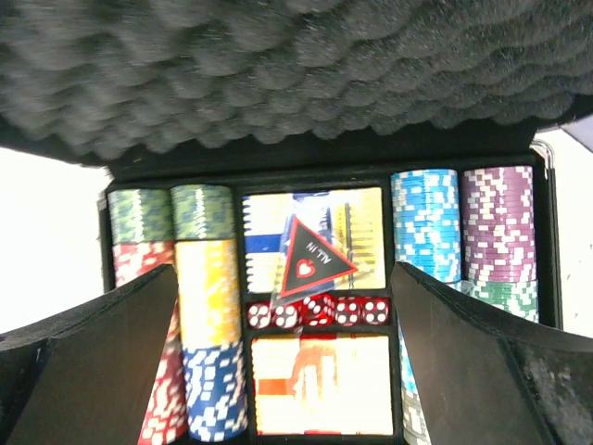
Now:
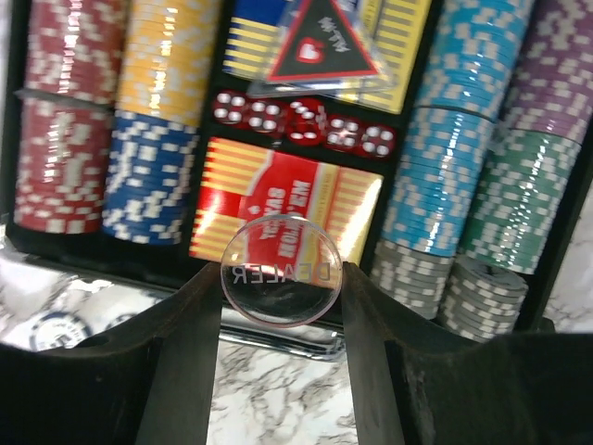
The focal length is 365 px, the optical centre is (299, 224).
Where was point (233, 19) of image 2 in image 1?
[247, 256]
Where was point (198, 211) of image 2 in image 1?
[256, 398]
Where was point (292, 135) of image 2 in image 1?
[310, 324]
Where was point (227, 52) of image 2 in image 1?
[248, 279]
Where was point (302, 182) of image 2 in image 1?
[327, 357]
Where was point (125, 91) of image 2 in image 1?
[186, 333]
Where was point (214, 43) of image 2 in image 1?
[237, 278]
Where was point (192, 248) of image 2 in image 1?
[258, 428]
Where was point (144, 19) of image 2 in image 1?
[187, 285]
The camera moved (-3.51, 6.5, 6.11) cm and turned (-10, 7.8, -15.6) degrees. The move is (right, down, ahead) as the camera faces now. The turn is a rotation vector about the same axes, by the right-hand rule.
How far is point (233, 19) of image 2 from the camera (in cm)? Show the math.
In image 1: (247, 256)
Lens distortion: small
Without the rotation = (247, 256) rotated by (10, -7.8, 15.6) degrees = (197, 170)
Shift in y = 170 - 19 = 151 px
Pixels from centre = 170 - 224 = -54 px
Depth = (focal length * move down - pixels from centre * move ahead) / shift = (365 * 6.5 - (-54) * 6.11) / 151 = (2372.5 - (-329.94)) / 151 = 2702.44 / 151 = 17.9 cm
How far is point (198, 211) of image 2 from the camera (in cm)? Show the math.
In image 1: (256, 398)
Lens distortion: small
Without the rotation = (256, 398) rotated by (10, -7.8, 15.6) degrees = (173, 306)
Shift in y = 306 - 211 = 95 px
Pixels from centre = 306 - 224 = 82 px
Depth = (focal length * move down - pixels from centre * move ahead) / shift = (365 * 6.5 - 82 * 6.11) / 95 = (2372.5 - 501.02) / 95 = 1871.48 / 95 = 19.7 cm
